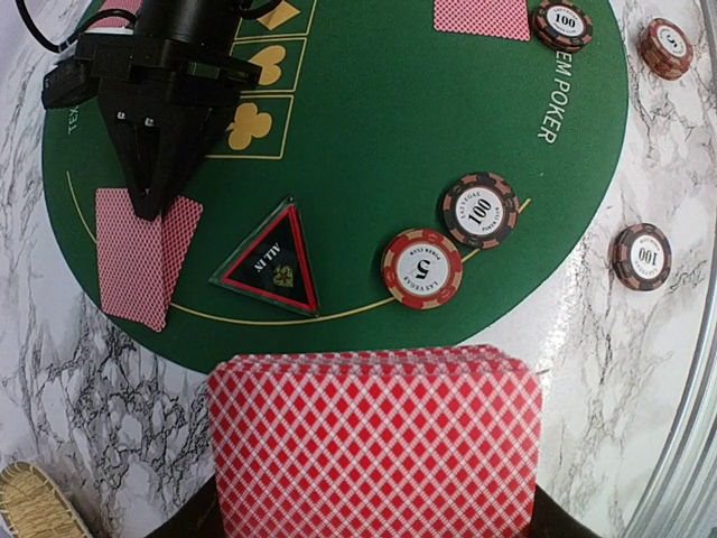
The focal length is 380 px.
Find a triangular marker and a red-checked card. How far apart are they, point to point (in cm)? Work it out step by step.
Triangular marker: at (267, 268), depth: about 20.8 cm
Red-checked card: at (482, 17), depth: about 19.8 cm
Gap across the image: about 21.0 cm
Depth gap = 20.8 - 19.8 = 1.0 cm
Straight-line distance = sqrt(gap across the image^2 + depth gap^2) = sqrt(21.0^2 + 1.0^2) = 21.0 cm
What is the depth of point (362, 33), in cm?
20.9
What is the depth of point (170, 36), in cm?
13.9
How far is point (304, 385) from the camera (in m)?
0.062
